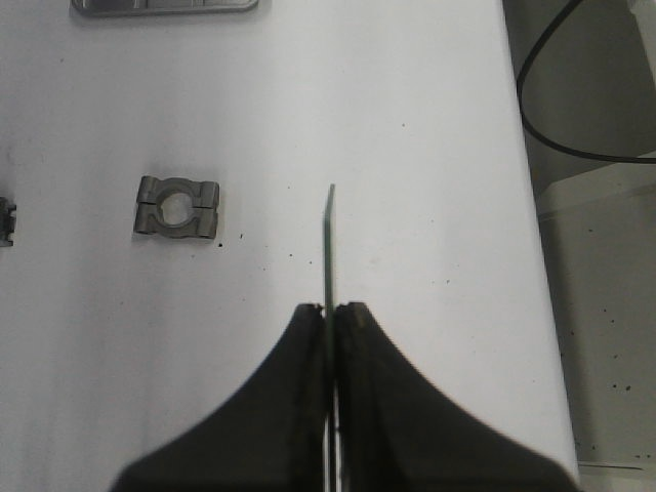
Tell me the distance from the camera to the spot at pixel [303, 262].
Approximately 13.0 in.
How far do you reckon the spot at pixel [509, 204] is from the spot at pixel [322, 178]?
The distance is about 5.0 in.
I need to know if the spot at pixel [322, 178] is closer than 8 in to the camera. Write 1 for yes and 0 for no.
0
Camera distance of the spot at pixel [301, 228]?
I'd estimate 13.2 in.
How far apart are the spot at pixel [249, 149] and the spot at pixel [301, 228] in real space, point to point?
I get 2.7 in.
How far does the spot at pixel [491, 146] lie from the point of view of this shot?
Estimated at 13.6 in.
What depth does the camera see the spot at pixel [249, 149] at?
Somewhere near 13.9 in.
